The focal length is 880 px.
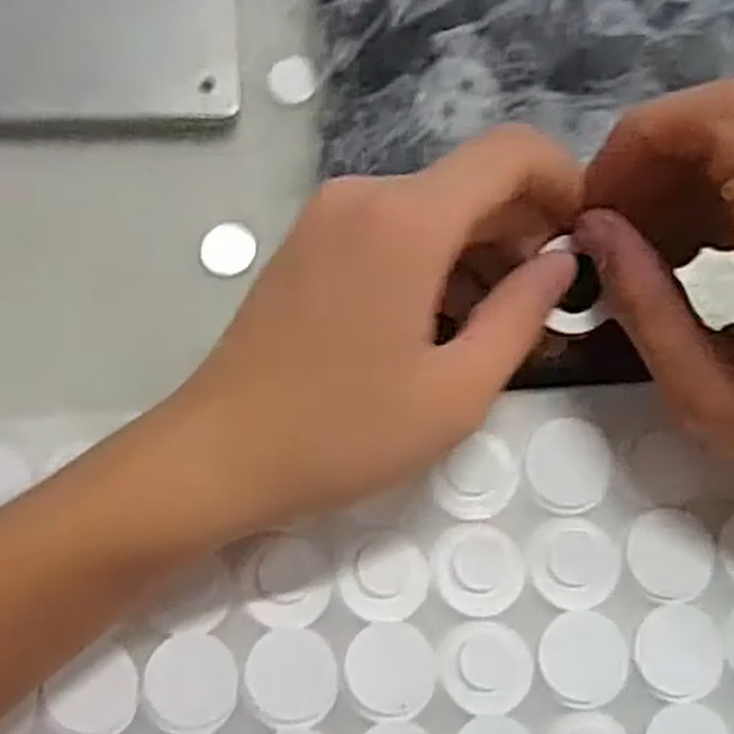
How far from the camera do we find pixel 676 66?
0.277 meters

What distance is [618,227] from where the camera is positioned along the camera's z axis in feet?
0.779

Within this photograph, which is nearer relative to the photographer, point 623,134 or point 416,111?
point 623,134

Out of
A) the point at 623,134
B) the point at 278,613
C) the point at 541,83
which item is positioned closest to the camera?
the point at 623,134

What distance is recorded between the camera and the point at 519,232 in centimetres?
24.9

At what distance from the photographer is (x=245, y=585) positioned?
0.252 metres

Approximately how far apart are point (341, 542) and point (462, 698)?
58 mm

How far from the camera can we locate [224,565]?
0.255 metres

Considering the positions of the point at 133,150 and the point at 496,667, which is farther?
the point at 133,150

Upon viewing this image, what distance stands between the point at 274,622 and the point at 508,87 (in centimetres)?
18.0

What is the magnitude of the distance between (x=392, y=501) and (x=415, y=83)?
0.135 metres

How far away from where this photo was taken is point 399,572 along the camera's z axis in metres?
0.258

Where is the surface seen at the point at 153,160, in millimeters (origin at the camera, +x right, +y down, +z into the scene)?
(-73, -69, 309)

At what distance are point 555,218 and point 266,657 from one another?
5.80 inches

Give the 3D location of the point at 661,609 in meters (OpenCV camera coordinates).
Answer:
(0.089, 0.074, 0.262)

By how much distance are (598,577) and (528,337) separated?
0.082m

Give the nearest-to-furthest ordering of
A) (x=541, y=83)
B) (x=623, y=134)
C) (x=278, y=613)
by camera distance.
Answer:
1. (x=623, y=134)
2. (x=278, y=613)
3. (x=541, y=83)

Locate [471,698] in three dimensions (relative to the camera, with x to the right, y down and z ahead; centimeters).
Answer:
(3.1, 9.8, 25.1)

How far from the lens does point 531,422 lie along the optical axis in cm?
27.2

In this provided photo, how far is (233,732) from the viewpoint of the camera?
0.242 metres

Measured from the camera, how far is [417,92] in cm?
29.5

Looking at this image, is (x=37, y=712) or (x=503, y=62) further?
(x=503, y=62)

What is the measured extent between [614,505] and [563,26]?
0.145m
